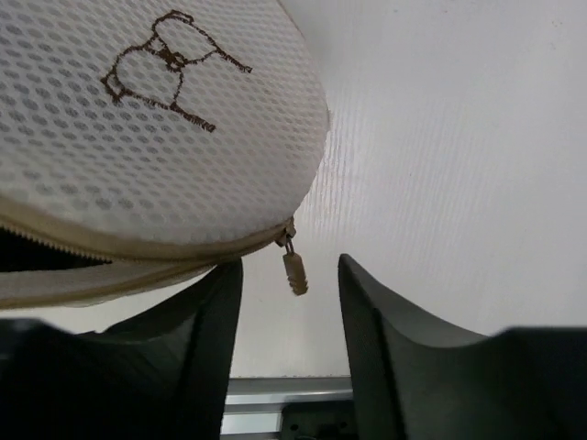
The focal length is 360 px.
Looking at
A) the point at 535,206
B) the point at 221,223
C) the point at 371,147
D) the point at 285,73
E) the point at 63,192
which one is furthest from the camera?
the point at 535,206

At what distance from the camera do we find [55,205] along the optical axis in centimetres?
8.7

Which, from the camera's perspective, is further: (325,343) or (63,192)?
(325,343)

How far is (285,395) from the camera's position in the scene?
0.921ft

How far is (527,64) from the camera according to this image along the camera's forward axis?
0.23 metres

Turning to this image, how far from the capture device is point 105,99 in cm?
10.9

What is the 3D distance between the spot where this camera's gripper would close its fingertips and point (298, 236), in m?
0.09

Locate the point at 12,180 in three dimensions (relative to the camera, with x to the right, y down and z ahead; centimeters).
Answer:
(-6.7, -0.9, 8.4)

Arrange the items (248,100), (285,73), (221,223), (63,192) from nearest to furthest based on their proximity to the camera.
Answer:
(63,192) → (221,223) → (248,100) → (285,73)

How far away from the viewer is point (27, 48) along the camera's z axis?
0.10 meters

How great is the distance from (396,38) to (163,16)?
0.447ft

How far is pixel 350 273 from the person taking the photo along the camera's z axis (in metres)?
0.12

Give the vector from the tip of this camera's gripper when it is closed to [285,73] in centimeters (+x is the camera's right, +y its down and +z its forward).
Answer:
(-0.1, -8.6, 1.7)

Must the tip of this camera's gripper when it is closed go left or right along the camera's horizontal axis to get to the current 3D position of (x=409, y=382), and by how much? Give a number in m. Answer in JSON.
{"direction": "right", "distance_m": 0.022}

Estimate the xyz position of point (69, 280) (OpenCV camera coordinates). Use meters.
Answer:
(-0.063, 0.017, 0.099)

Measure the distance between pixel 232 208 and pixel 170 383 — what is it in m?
0.07

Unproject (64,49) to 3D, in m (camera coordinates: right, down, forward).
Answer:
(-0.068, -0.050, 0.106)

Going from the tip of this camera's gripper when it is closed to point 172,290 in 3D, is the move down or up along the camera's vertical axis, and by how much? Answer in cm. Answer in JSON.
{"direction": "down", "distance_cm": 2.9}

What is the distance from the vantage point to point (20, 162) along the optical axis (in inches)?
3.45

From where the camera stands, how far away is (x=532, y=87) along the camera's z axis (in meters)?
0.23

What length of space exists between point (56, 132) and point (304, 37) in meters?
0.15

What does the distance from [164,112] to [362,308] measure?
89 millimetres

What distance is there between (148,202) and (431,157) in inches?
7.52

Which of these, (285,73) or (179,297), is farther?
(285,73)

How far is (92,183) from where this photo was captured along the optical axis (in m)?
0.10

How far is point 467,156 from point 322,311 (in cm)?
14.7

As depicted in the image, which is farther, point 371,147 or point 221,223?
point 371,147
